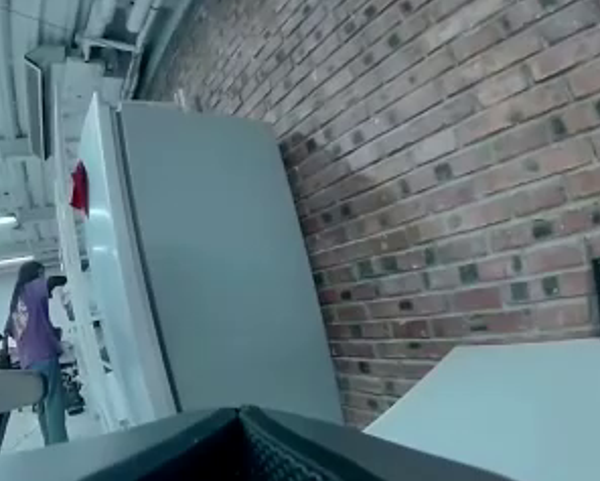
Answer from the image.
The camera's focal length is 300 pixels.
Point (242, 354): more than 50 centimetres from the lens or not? Yes
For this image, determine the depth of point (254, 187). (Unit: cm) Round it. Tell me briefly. Approximately 84 centimetres.
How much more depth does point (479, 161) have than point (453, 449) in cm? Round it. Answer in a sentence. It's 28 centimetres farther away.
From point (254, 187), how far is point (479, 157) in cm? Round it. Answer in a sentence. My estimate is 56 centimetres.
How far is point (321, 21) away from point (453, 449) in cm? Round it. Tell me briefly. 106 centimetres
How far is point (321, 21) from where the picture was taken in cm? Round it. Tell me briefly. 84 centimetres or so.
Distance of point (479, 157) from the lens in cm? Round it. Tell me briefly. 62 centimetres from the camera.
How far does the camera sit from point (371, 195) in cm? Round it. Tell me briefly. 82 centimetres from the camera.
